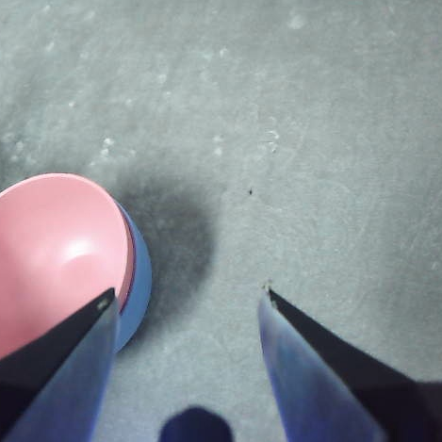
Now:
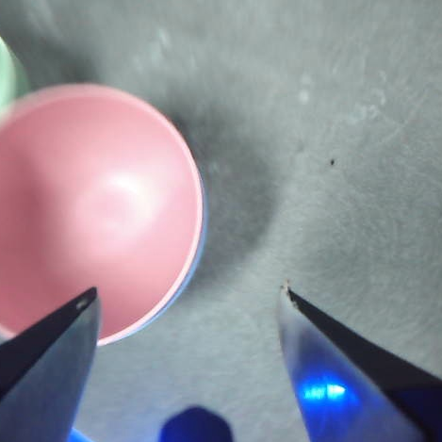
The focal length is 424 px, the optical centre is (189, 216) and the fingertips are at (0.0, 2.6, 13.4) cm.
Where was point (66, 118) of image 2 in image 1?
[26, 202]
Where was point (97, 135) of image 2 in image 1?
[56, 213]
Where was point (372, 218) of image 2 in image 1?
[291, 225]
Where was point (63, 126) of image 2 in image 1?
[26, 210]
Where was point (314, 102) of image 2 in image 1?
[226, 153]
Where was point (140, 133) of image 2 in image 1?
[82, 202]
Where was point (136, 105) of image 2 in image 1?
[75, 180]
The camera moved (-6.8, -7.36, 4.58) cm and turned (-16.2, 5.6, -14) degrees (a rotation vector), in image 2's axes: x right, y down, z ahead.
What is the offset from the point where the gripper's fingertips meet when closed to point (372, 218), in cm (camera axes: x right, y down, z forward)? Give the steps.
Same point in image 1: (291, 225)
Lens distortion: small
Corrected for the turn = (291, 225) rotated by (16.2, -5.6, 14) degrees = (260, 125)
Disparity in x = 260 - 372 = -112 px
Pixels from centre = 260 - 189 = 71 px
Depth = (focal length · move right - pixels from centre · move ahead) / disparity = (424 · (-6.8) - 71 · 4.58) / (-112) = (-2883.2 - 325.18) / (-112) = -3208.38 / (-112) = 28.6 cm
Right of the camera = (x - centre x) · depth / focal length = (372 - 189) · 28.6 / 424 = 12.3 cm
Down from the camera = (y - centre y) · depth / focal length = (218 - 216) · 28.6 / 424 = 0.1 cm
Offset = (right, down, depth) - fingertips = (12.3, 0.1, 28.6) - (0.0, 2.6, 13.4) = (12.3, -2.5, 15.2) cm
Between the fingers? no
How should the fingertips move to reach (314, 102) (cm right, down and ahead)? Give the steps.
Same point in image 1: (226, 153)
Lens distortion: small
Corrected for the turn = (226, 153) rotated by (16.2, -5.6, 14) degrees = (217, 30)
Disparity in x = 217 - 314 = -97 px
Pixels from centre = 217 - 189 = 28 px
Depth = (focal length · move right - pixels from centre · move ahead) / disparity = (424 · (-6.8) - 28 · 4.58) / (-97) = (-2883.2 - 128.24) / (-97) = -3011.44 / (-97) = 31.0 cm
Right of the camera = (x - centre x) · depth / focal length = (314 - 189) · 31.0 / 424 = 9.1 cm
Down from the camera = (y - centre y) · depth / focal length = (102 - 216) · 31.0 / 424 = -8.3 cm
Offset = (right, down, depth) - fingertips = (9.1, -8.3, 31.0) - (0.0, 2.6, 13.4) = (9.1, -10.9, 17.6) cm
Between the fingers? no
